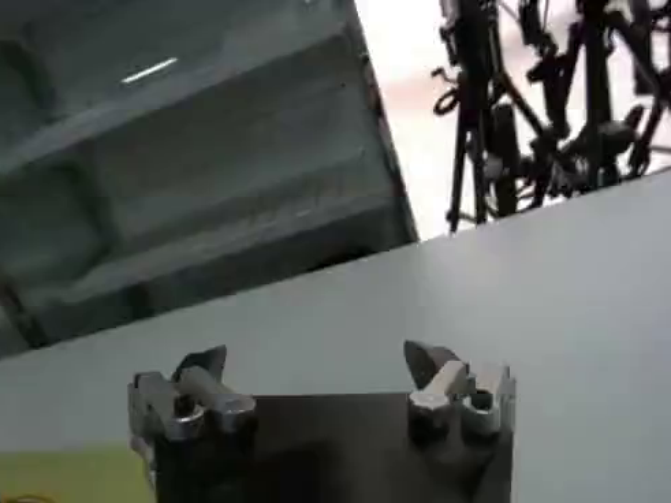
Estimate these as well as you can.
- Could you estimate how far the green T-shirt @ (17, 480) is from the camera? Measure in centimetres. A rough figure will do.
- Approximately 35 centimeters.
- What distance is the spot at (82, 432) from the camera at? Measure in centimetres. A rough figure will do.
- Approximately 40 centimeters.
- Please compute the straight-line distance between the spot at (125, 105) and the green T-shirt @ (17, 480). Measure in centimetres. A rough figure will do.
- Approximately 83 centimeters.
- What is the distance between the spot at (525, 345) and the spot at (82, 432), measured point to point? Measure in centimetres. A rough figure will do.
- Approximately 39 centimeters.
